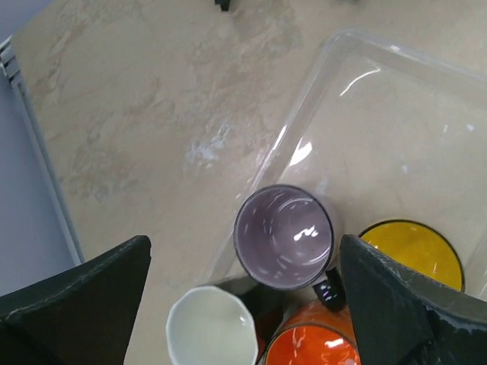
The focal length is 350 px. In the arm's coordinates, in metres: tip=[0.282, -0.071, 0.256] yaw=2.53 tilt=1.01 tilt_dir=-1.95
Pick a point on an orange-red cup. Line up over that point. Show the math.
Orange-red cup: pixel (311, 358)
Spot straight below the gripper: (329, 235)
Offset right in the picture: about -0.018 m
Offset up in the picture: about -0.120 m
Picture right, in the arm's axes = (cos(yaw), sin(yaw)) = (cos(2.53), sin(2.53)) = (-0.819, 0.574)
Picture up, in the arm's axes = (-sin(yaw), cos(yaw)) = (-0.574, -0.819)
Move = offset right * picture right + offset up * picture up = -0.018 * (-0.819, 0.574) + (-0.120) * (-0.574, -0.819) = (0.084, 0.088) m
Goal = tip + move = (0.282, -0.071) + (0.084, 0.088) = (0.366, 0.017) m
Distance to move = sqrt(0.084^2 + 0.088^2) = 0.122 m
Lined up already (within 0.02 m)? 0.122 >= 0.02, so no
